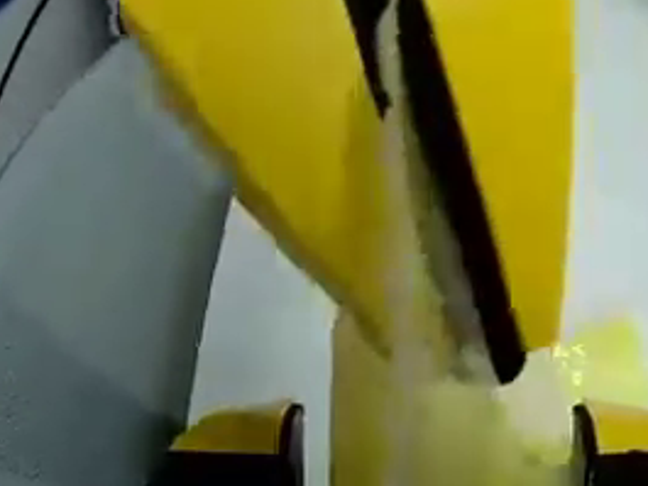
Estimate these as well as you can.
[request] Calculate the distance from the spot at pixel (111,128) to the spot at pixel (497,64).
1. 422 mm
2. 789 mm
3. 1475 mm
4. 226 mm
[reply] 1
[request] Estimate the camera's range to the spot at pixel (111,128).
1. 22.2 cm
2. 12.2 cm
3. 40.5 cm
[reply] 3
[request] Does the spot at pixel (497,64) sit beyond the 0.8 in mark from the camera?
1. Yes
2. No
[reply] 1
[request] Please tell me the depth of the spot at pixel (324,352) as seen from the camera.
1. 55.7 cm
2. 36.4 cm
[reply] 2
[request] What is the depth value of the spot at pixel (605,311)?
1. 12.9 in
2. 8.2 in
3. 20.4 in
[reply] 1
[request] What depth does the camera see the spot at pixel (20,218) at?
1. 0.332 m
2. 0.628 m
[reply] 1
